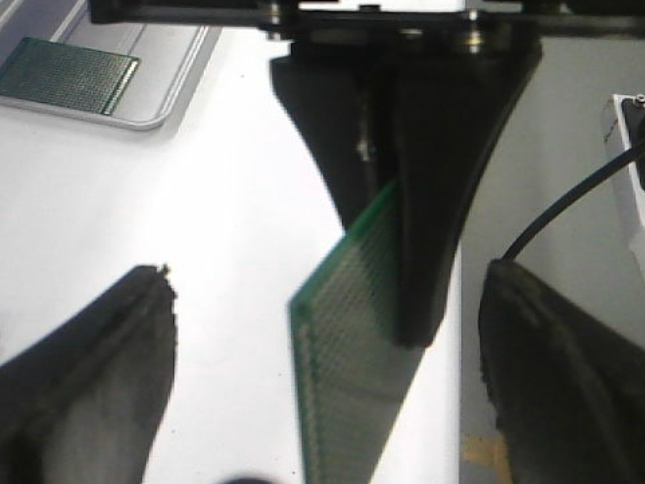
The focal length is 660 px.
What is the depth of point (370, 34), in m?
0.126
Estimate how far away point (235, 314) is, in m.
0.329
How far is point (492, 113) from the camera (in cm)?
12.1
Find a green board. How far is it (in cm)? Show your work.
Location: (81, 78)
Edges: (4, 64), (125, 87)
Span in the image = √((125 − 4)² + (87 − 64)²) = 123 px
Actual span ≈ 7.9 cm
Depth = focal length × actual span ÷ span in the image = 660 × 7.9 ÷ 123 = 42.4 cm
